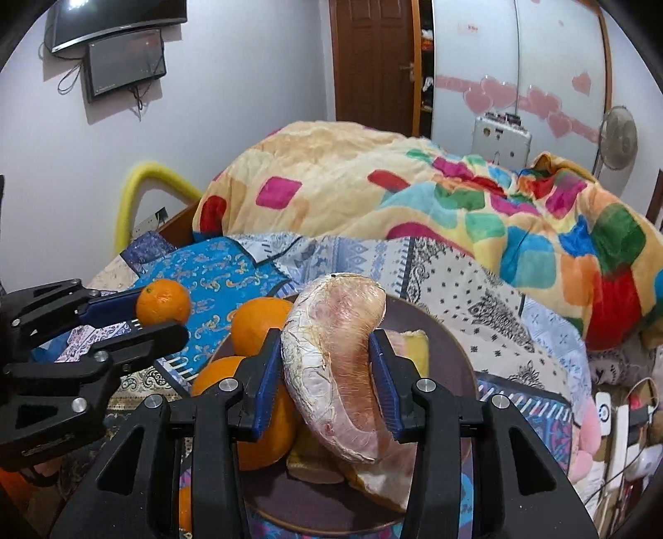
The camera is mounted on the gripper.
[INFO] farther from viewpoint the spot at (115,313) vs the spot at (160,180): the spot at (160,180)
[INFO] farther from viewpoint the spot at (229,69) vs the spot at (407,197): the spot at (229,69)
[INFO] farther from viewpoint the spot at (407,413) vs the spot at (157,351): the spot at (157,351)
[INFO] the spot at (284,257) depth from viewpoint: 0.416 metres
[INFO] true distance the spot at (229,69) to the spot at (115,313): 1.706 metres
